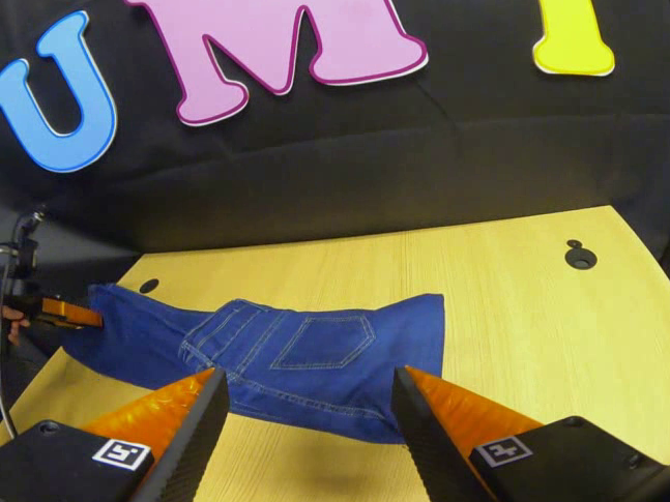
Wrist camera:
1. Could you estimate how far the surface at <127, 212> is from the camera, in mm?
616 mm
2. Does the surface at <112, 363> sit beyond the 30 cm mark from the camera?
yes
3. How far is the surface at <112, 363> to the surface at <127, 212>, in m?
0.370 m
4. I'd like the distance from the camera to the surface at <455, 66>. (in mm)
341 mm
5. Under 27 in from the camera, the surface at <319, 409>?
yes
